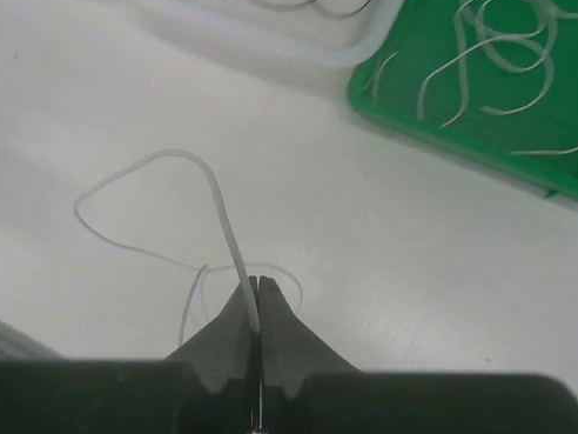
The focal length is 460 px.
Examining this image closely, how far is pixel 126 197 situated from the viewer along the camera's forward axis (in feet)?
1.552

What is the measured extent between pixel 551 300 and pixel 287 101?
1.018ft

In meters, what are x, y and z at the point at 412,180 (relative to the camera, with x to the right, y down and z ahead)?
(0.118, -0.035, 0.450)

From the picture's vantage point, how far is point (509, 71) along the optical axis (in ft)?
1.489

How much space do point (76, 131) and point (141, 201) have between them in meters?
0.112

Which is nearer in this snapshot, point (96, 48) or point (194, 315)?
point (194, 315)

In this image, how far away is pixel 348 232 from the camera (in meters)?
0.447

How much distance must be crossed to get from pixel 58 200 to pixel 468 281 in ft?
1.392

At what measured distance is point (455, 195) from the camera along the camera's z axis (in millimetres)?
444

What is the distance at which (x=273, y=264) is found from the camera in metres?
0.448

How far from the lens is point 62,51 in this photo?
0.508 m

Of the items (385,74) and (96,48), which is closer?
(385,74)

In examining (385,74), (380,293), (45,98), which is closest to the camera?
(380,293)

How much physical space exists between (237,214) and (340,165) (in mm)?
112

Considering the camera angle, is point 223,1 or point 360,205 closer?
point 360,205

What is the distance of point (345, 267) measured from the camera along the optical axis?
1.449 ft

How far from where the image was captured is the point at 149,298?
454 millimetres

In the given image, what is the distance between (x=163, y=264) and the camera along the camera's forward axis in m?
0.458

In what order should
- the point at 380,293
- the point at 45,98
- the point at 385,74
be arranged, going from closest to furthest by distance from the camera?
1. the point at 380,293
2. the point at 385,74
3. the point at 45,98

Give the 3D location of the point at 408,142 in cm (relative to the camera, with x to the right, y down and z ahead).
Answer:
(11.5, -7.2, 45.6)

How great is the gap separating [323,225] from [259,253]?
6.9 cm

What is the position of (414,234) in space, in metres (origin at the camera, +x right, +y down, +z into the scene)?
(0.118, 0.017, 0.441)

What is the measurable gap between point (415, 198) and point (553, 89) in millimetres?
163
